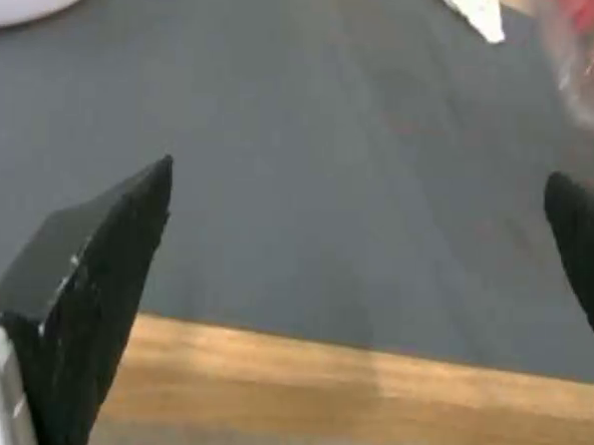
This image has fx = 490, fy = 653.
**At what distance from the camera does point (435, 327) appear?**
18.3 centimeters

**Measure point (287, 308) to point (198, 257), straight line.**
3.3 centimeters

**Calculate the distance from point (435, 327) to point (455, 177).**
8.9 centimeters

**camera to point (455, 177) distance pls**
25.2 centimeters

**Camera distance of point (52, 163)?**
17.1 centimeters

